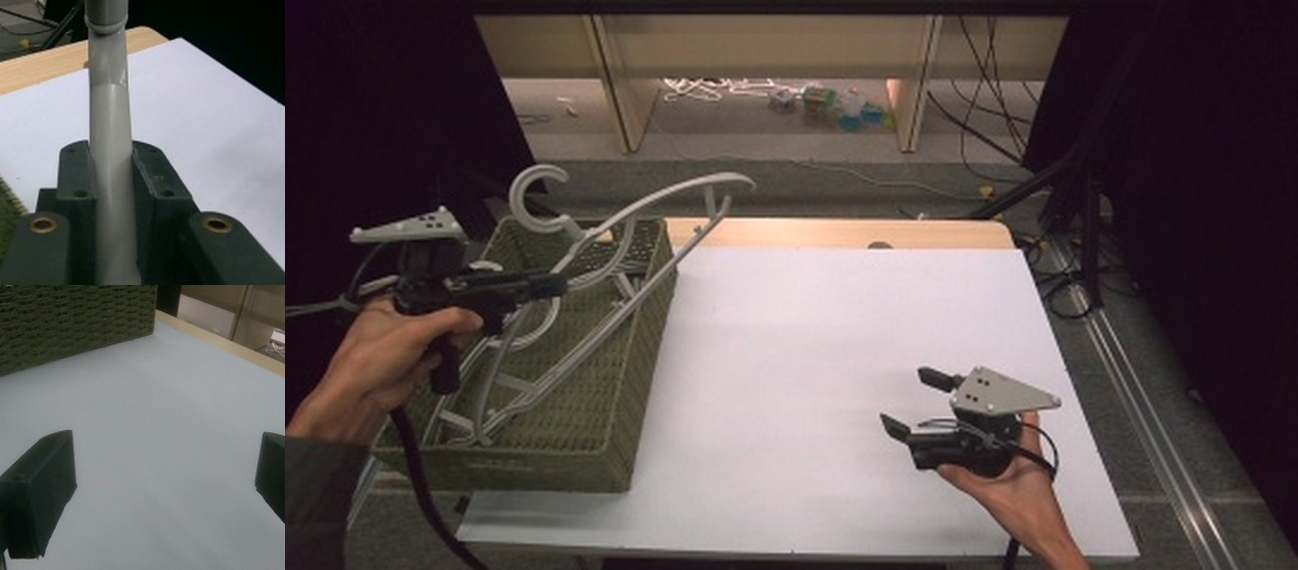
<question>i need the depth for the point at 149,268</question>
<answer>Roughly 8.3 centimetres</answer>
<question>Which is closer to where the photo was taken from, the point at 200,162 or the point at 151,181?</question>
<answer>The point at 151,181</answer>
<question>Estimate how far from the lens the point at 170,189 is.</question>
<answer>Roughly 8.5 centimetres</answer>
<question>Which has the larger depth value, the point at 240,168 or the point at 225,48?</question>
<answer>The point at 225,48</answer>
